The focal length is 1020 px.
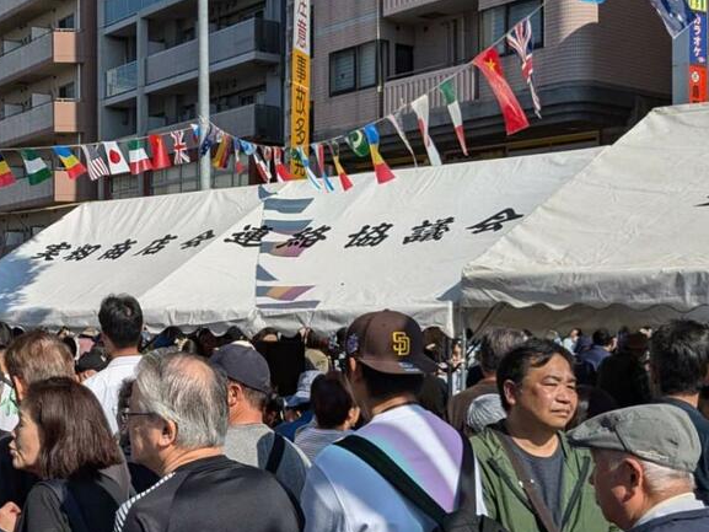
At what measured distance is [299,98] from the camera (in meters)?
17.7

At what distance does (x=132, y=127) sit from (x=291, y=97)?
1620 centimetres

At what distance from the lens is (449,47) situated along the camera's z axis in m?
21.9

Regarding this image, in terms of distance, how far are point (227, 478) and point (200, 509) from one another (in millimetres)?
130

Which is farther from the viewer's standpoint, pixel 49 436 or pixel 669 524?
pixel 49 436

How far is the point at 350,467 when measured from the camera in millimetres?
2819

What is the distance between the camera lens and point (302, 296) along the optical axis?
30.1ft

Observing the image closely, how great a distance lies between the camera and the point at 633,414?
251cm

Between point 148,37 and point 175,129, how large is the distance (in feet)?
14.4

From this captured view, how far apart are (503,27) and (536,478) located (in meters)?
17.3

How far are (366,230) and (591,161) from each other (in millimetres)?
2240

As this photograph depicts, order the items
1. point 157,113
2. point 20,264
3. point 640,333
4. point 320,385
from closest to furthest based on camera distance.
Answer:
1. point 320,385
2. point 640,333
3. point 20,264
4. point 157,113

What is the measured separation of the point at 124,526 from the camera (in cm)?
254

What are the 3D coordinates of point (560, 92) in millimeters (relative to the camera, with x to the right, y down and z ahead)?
(3648, -3063, 18325)

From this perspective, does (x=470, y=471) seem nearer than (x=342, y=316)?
Yes

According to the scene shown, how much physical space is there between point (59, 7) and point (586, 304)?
1232 inches

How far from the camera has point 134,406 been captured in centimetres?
277

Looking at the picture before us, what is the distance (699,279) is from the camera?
6.71m

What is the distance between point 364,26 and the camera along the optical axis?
73.2 ft

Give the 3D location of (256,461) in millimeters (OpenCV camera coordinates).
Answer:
(-368, 731, 3797)

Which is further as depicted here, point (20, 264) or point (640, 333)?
point (20, 264)

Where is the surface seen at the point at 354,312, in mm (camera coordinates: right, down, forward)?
(-1, 391, 8545)

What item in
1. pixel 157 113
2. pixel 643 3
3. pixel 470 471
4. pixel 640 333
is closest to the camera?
pixel 470 471
